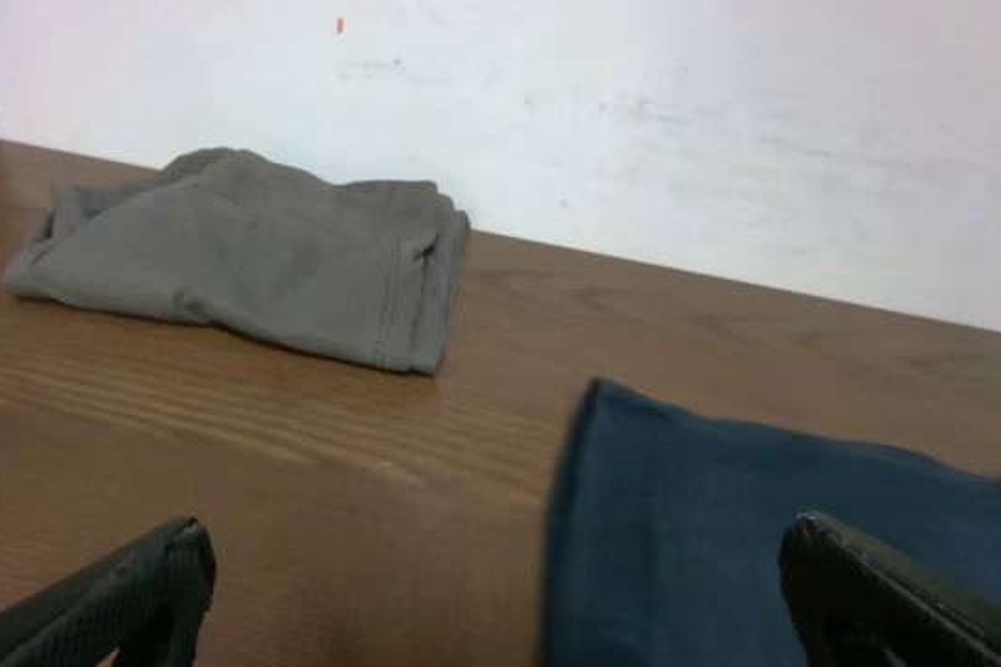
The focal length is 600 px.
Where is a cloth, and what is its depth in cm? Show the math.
Location: (241, 247)
Edge pixels: (54, 204), (456, 285)
Apparent span = sqrt((456 - 54)^2 + (285 - 204)^2) = 410 px
True span: about 28.9 cm
Depth = focal length * true span / apparent span = 600 * 28.9 / 410 = 42.3 cm
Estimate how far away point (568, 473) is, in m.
0.340
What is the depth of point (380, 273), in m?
0.433
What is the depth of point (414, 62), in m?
0.514
